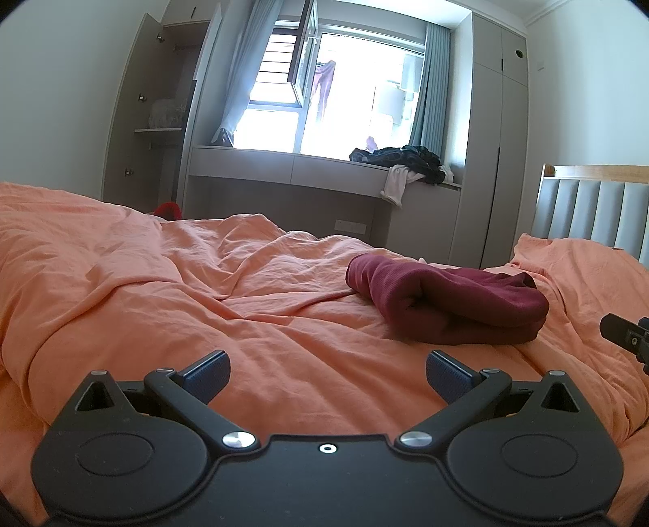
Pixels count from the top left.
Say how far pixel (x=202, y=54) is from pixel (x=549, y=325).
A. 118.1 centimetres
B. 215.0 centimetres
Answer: B
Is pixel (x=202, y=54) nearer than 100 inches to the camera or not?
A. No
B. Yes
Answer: B
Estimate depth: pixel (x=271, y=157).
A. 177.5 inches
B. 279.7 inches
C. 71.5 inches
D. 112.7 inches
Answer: C
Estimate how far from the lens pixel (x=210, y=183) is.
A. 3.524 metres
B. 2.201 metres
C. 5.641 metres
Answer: B
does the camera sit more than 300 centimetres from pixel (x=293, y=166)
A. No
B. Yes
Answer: A
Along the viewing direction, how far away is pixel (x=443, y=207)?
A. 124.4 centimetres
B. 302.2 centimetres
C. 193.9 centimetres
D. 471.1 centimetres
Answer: C
